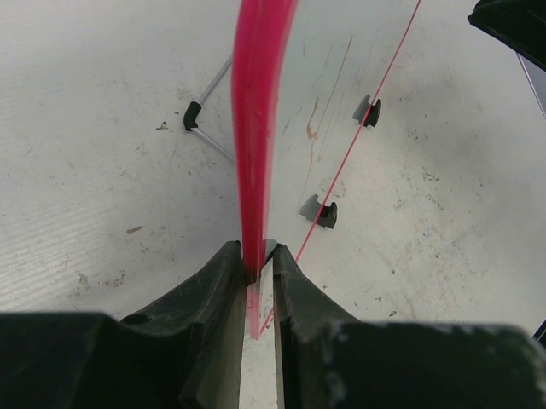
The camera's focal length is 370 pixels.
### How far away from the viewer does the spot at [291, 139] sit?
It's 38.2 centimetres away.

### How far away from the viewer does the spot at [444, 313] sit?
It's 43.2 centimetres away.

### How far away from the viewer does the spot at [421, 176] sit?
It's 46.0 centimetres away.

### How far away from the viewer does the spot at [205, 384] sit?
It's 6.7 centimetres away.

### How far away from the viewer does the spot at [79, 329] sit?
It's 3.3 centimetres away.

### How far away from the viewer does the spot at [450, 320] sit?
It's 43.3 centimetres away.

